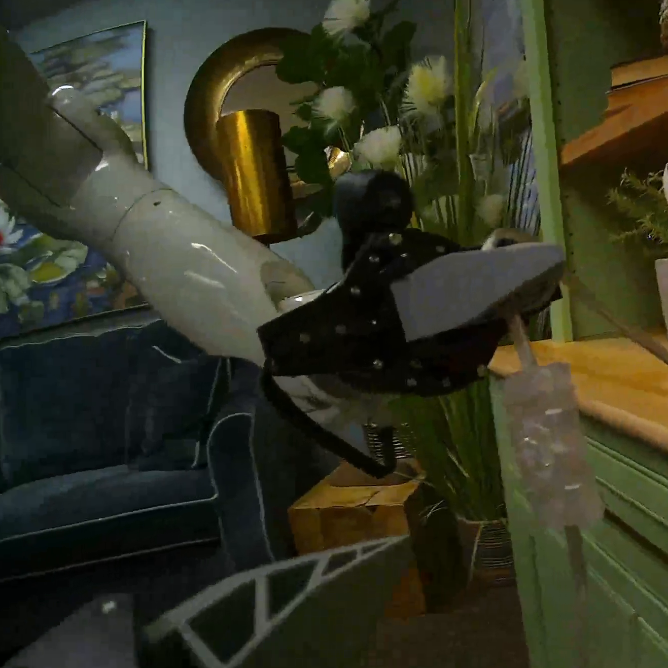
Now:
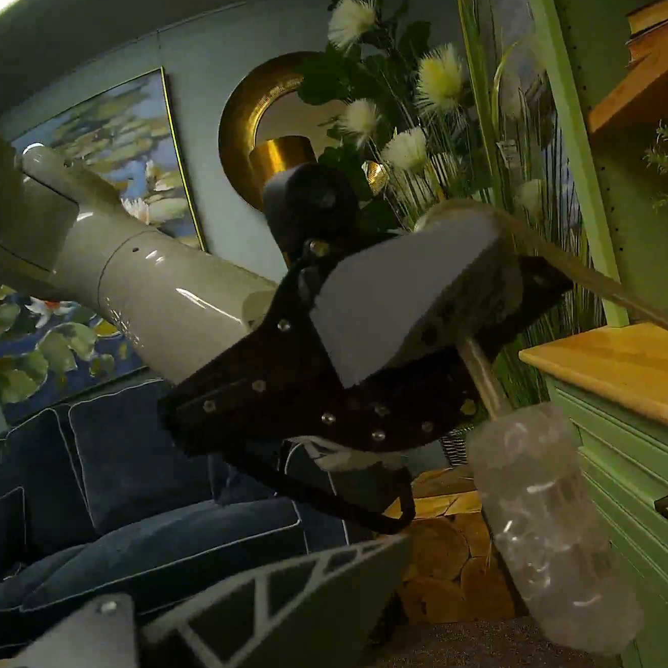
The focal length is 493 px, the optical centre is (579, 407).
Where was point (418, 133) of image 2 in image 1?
[394, 132]
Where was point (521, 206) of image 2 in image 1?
[479, 216]
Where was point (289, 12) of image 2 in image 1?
out of view
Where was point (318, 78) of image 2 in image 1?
[297, 58]
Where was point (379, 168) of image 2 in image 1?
[341, 154]
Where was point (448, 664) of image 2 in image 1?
hidden
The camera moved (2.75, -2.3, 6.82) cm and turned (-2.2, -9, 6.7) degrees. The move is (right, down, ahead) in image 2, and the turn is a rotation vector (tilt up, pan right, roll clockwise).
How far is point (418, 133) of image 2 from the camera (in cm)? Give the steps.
Same point in image 1: (394, 132)
Lens distortion: too large to triangulate
Estimated depth: about 99.1 cm
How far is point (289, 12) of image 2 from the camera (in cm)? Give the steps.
Same point in image 1: out of view, so can't triangulate
Estimated depth: about 172.4 cm
